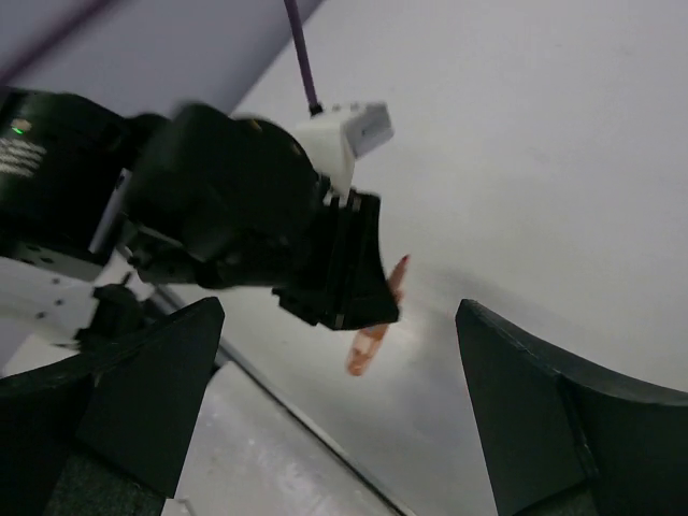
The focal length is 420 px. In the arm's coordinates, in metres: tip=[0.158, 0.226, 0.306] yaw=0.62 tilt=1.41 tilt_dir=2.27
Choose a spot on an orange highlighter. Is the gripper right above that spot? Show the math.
Orange highlighter: pixel (367, 344)
Spot straight below the gripper: (489, 422)
Gap right in the picture ≈ -0.084 m
Gap up in the picture ≈ 0.061 m
Picture right, in the arm's axes = (cos(yaw), sin(yaw)) = (cos(0.62), sin(0.62)) = (0.814, 0.581)
Picture up, in the arm's axes = (-sin(yaw), cos(yaw)) = (-0.581, 0.814)
Move = gap right * picture right + gap up * picture up = -0.084 * (0.814, 0.581) + 0.061 * (-0.581, 0.814) = (-0.104, 0.001) m
Target = tip + move = (0.158, 0.226) + (-0.104, 0.001) = (0.054, 0.227) m
Length of the move = sqrt((-0.104)^2 + 0.001^2) = 0.104 m
Lined up (within 0.02 m)? 0.104 >= 0.02, so no
